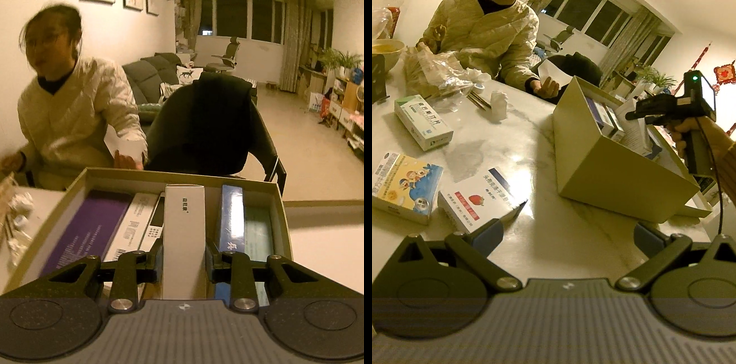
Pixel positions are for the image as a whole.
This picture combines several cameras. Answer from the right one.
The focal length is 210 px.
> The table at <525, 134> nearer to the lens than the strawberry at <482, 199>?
Nope
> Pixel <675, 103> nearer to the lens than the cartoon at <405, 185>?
Nope
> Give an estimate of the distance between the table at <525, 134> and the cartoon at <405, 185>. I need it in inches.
Estimated: 9.8 inches.
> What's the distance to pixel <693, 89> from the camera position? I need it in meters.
Looks like 0.261 meters.
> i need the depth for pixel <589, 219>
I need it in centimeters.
Its depth is about 30.5 centimeters.
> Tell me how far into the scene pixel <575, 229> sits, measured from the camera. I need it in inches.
Depth: 10.9 inches.
